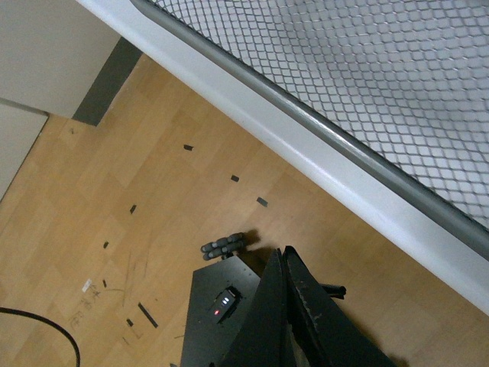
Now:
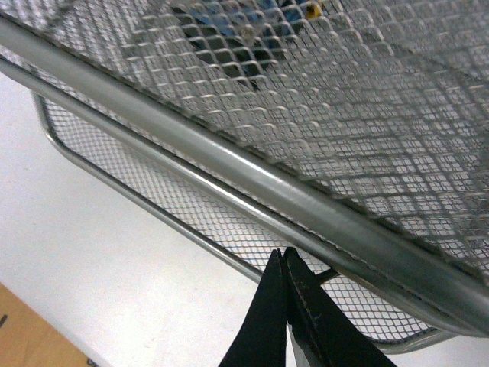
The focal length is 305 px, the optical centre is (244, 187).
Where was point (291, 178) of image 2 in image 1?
moved
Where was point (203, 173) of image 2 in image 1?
moved
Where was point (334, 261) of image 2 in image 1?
on the gripper
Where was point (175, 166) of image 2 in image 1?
moved
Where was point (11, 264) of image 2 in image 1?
[201, 79]
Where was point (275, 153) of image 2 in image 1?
moved
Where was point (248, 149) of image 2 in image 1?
moved
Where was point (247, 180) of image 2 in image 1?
moved
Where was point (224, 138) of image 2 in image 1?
moved
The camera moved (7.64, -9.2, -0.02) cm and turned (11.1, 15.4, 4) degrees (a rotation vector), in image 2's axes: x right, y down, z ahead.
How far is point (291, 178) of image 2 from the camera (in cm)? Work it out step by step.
Same point in image 1: it moved, so can't triangulate
Depth by eye ≈ 8.4 cm
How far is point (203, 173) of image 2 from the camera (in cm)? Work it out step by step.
Same point in image 1: it moved, so can't triangulate
Depth by eye ≈ 9.9 cm
